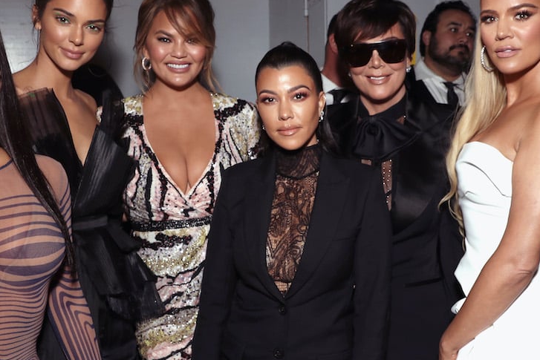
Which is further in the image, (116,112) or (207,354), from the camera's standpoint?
(116,112)

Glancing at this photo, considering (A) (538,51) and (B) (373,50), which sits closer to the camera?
(A) (538,51)

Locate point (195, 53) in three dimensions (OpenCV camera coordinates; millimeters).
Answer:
(-267, -454, 2668)

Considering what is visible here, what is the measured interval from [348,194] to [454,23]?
2.61 metres

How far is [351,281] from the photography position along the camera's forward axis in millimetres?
2161

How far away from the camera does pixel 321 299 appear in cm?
211

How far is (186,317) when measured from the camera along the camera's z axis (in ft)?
8.42

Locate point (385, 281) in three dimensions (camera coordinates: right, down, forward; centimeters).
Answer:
(33, 29, 211)

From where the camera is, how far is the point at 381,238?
213cm

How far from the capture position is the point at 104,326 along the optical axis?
257 centimetres

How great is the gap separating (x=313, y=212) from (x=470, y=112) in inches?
22.0

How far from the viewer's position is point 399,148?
250 cm

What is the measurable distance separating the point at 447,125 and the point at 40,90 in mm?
1418

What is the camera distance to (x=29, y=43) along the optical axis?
4492 millimetres

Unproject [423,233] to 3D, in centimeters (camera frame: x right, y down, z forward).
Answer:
(49, 17, 242)

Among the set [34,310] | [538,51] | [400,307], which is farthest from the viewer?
[400,307]

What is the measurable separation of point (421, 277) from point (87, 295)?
1118 millimetres

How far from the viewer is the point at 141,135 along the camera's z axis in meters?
2.64

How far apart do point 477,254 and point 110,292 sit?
47.5 inches

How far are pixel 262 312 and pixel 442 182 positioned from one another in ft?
2.47

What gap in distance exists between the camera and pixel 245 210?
2.21 meters

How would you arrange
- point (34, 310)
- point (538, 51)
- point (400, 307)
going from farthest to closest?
1. point (400, 307)
2. point (538, 51)
3. point (34, 310)

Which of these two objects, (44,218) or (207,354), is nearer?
(44,218)
